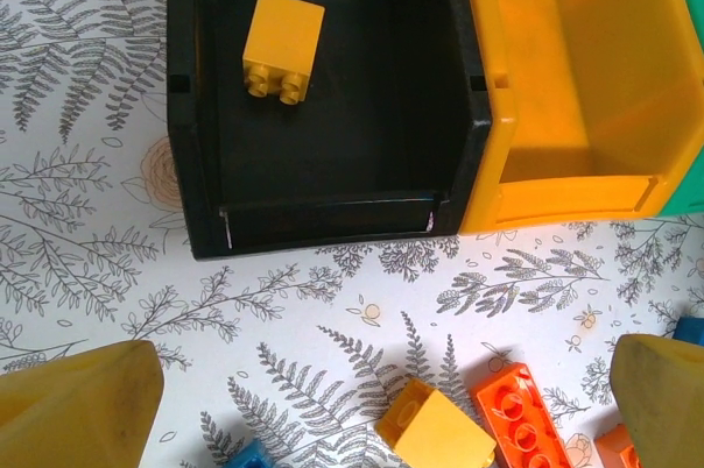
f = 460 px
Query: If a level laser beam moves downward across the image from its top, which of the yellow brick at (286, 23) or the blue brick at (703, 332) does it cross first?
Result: The yellow brick
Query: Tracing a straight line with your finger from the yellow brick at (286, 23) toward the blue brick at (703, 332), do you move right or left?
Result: Right
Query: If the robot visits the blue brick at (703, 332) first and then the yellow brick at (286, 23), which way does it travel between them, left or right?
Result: Left
